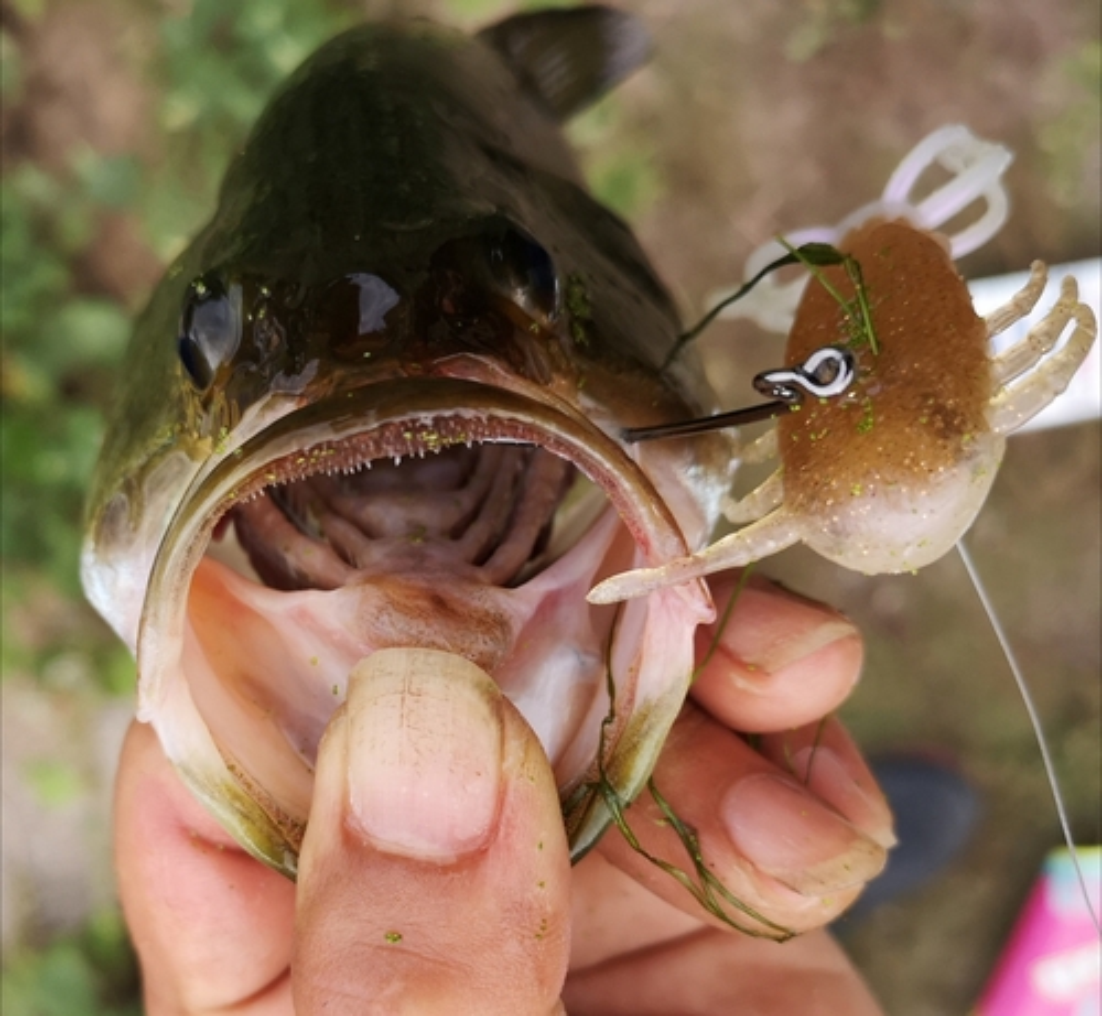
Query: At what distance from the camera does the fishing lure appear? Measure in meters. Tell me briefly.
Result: It's 0.13 meters away.
